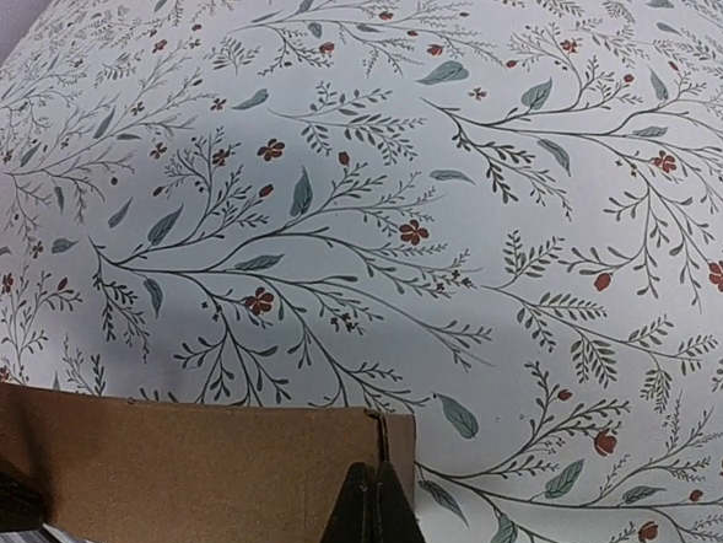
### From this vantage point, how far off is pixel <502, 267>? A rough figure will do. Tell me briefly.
Roughly 20 cm from the viewpoint.

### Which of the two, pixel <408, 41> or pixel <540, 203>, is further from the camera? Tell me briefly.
Probably pixel <408, 41>.

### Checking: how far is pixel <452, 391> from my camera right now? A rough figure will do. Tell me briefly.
19 cm, roughly.

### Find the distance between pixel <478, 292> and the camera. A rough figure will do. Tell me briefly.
20 cm or so.

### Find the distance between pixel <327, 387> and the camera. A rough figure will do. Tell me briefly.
Around 20 cm.

